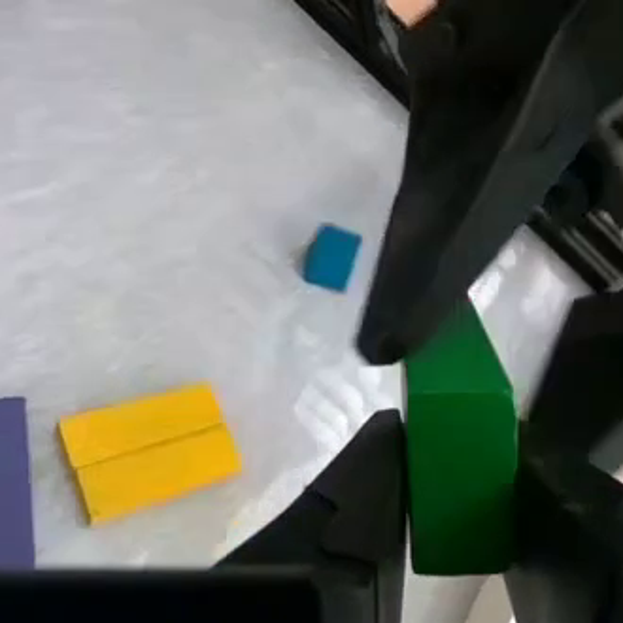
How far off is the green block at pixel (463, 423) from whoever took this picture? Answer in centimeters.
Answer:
Approximately 7.9 centimeters
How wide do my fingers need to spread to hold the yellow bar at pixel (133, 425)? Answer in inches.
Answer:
Approximately 0.9 inches
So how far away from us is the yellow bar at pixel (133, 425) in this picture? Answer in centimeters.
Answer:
Approximately 29.5 centimeters
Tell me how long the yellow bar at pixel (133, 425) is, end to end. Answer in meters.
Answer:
Approximately 0.073 meters
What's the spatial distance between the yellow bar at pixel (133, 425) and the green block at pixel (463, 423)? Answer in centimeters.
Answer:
Approximately 25.2 centimeters
